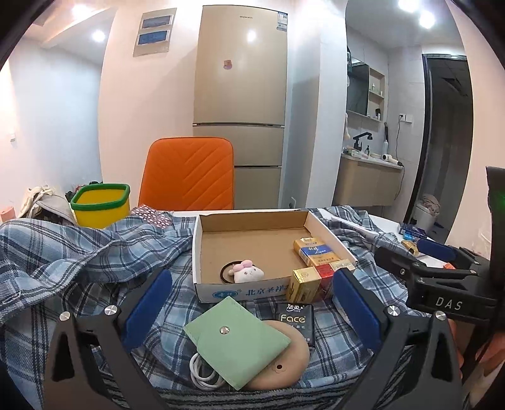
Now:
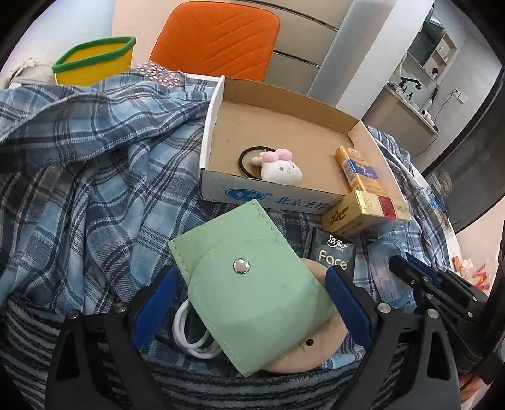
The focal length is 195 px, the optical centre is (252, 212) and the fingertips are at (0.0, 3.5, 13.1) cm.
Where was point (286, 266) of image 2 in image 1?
[251, 325]
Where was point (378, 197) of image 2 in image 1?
[314, 268]
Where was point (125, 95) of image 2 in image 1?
[135, 238]
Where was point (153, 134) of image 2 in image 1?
[161, 265]
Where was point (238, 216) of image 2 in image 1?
[220, 306]
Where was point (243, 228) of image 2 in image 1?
[224, 311]
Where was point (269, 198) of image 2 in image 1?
[241, 293]
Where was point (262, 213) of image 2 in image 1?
[233, 302]
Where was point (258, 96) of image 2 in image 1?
[226, 223]
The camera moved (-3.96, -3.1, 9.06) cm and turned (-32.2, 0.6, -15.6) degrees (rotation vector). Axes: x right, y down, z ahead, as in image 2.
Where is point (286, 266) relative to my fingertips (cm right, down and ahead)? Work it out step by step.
In image 1: (251, 325)
Lens distortion: too large to triangulate
Depth ≈ 11.2 cm
Right of the camera ≈ 2.1 cm
Down from the camera ≈ 3.2 cm
Offset = (right, down, depth) - fingertips = (2.1, 3.2, 11.2) - (0.0, 3.5, 13.1) = (2.1, -0.3, -1.9) cm
Between the fingers? maybe
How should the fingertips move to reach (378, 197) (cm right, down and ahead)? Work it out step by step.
In image 1: (314, 268)
Lens distortion: too large to triangulate
Depth ≈ 14.8 cm
Right of the camera ≈ 11.3 cm
Down from the camera ≈ -1.4 cm
Offset = (right, down, depth) - fingertips = (11.3, -1.4, 14.8) - (0.0, 3.5, 13.1) = (11.3, -4.9, 1.7) cm
Between the fingers? no
